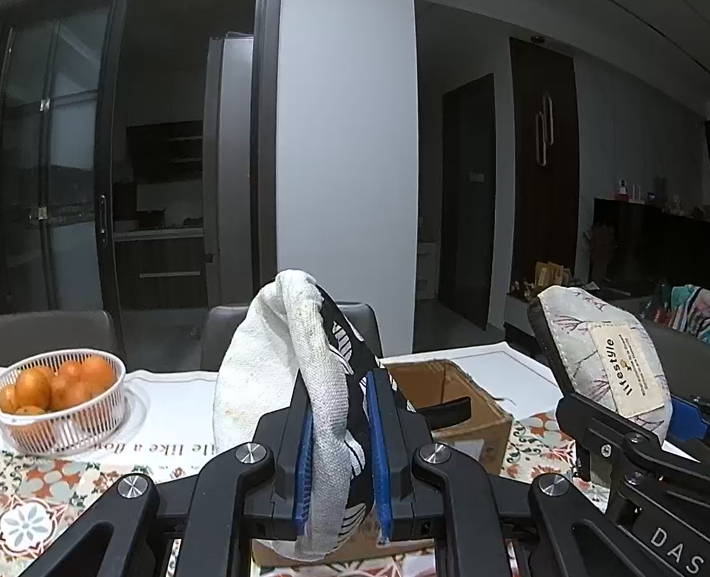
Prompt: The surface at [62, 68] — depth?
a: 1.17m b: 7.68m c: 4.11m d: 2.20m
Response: a

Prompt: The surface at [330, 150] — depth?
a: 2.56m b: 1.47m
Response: b

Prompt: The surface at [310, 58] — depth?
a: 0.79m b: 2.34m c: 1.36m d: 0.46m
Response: c

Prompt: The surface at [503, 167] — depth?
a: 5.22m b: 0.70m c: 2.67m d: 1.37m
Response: c

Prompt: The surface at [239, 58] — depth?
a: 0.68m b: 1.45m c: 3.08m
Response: b

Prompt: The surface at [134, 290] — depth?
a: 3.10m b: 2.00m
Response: a

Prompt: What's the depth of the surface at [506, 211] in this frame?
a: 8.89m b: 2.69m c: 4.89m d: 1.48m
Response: b

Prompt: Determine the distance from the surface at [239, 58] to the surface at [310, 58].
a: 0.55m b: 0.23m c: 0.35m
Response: c

